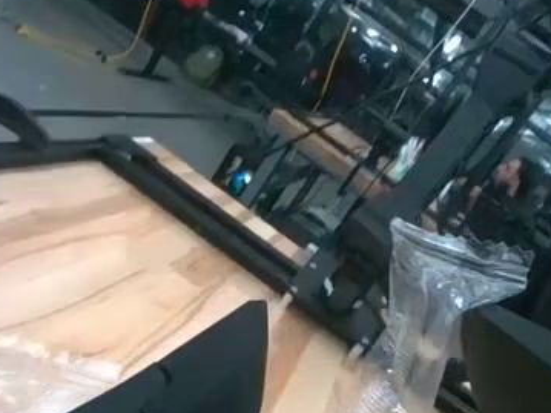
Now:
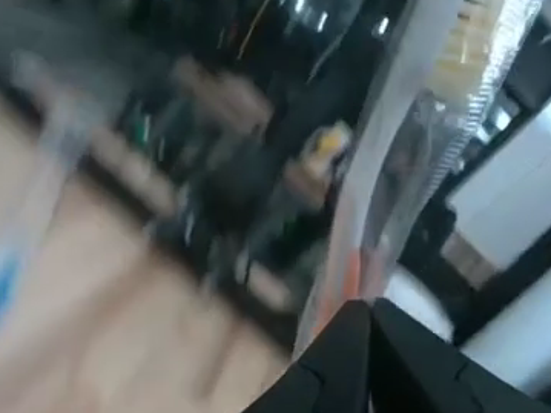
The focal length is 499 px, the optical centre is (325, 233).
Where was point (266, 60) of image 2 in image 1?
[349, 94]
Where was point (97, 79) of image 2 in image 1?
[195, 138]
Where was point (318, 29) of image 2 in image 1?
[397, 55]
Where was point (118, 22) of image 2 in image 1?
[208, 82]
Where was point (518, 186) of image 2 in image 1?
out of view
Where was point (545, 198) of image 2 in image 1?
out of view
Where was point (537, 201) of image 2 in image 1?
out of view
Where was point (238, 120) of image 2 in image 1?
[337, 158]
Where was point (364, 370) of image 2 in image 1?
on the gripper
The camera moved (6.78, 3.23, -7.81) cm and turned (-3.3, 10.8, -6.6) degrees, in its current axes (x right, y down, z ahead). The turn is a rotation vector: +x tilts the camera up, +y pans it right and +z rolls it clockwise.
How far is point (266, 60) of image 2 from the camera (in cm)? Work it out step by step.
Match in image 1: (349, 94)
Lens distortion: small
With the camera's turn undone = (349, 94) rotated by (3.3, -10.8, 6.6) degrees = (272, 60)
Disparity in x = 272 - 266 = 6 px, too small to triangulate
Depth ≈ 461.8 cm
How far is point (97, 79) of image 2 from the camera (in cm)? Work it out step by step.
Match in image 1: (195, 138)
Lens distortion: small
With the camera's turn undone = (195, 138) rotated by (3.3, -10.8, 6.6) degrees = (100, 79)
Disparity in x = 100 - 97 = 3 px, too small to triangulate
Depth ≈ 359.4 cm
